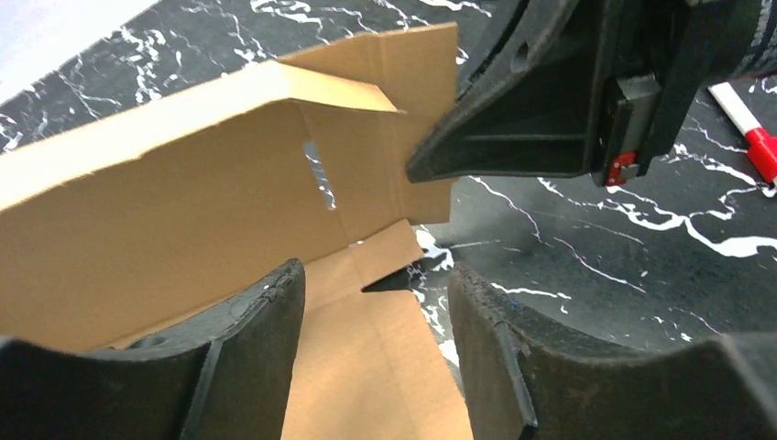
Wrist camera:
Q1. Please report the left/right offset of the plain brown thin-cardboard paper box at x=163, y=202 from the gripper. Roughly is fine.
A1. Left 90 mm

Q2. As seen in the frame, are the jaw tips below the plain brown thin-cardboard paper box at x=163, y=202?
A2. Yes

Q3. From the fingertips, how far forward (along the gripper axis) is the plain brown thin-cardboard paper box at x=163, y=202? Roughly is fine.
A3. Approximately 32 mm

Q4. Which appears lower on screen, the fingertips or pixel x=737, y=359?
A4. Pixel x=737, y=359

